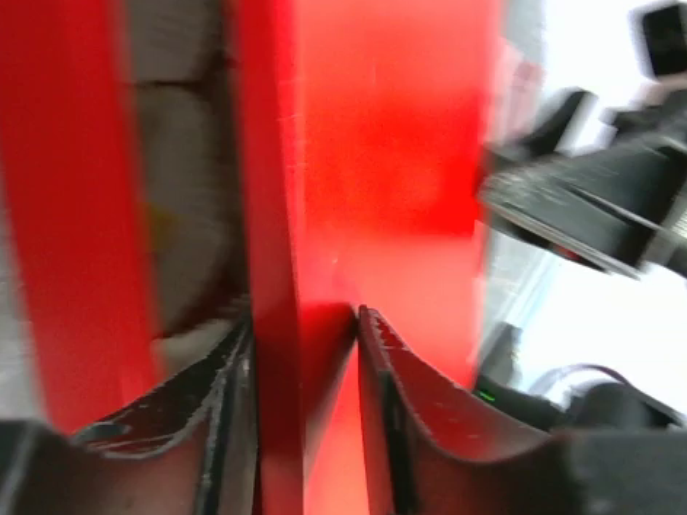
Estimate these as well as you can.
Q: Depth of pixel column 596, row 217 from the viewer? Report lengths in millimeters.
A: It's about 262 mm away.
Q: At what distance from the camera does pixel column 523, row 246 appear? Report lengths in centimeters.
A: It's about 57.7 cm away.
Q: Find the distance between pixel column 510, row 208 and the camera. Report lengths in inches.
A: I'd estimate 10.0 in.
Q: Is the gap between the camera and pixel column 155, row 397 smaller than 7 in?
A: yes
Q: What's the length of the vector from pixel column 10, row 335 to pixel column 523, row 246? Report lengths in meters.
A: It comes to 0.496 m.
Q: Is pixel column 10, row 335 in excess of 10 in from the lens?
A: no
